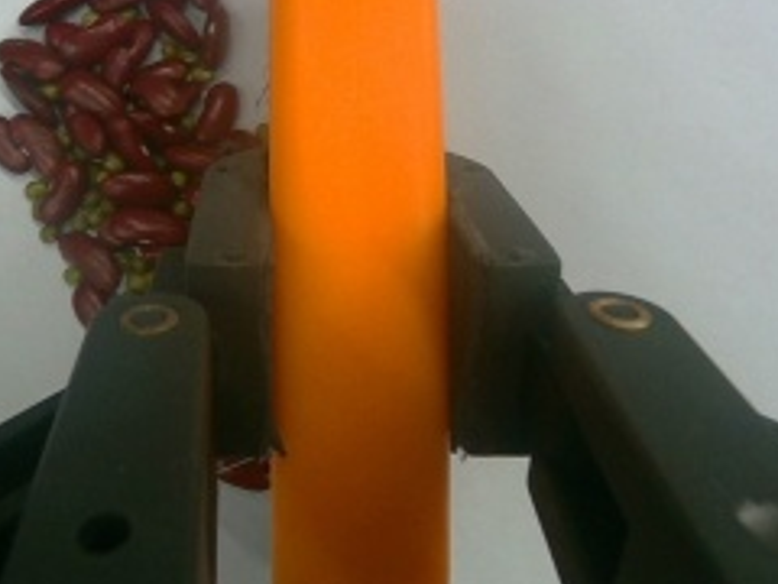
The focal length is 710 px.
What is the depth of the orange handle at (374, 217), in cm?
8.7
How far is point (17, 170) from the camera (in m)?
0.16
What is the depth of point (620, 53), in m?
0.19
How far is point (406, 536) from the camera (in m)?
0.08
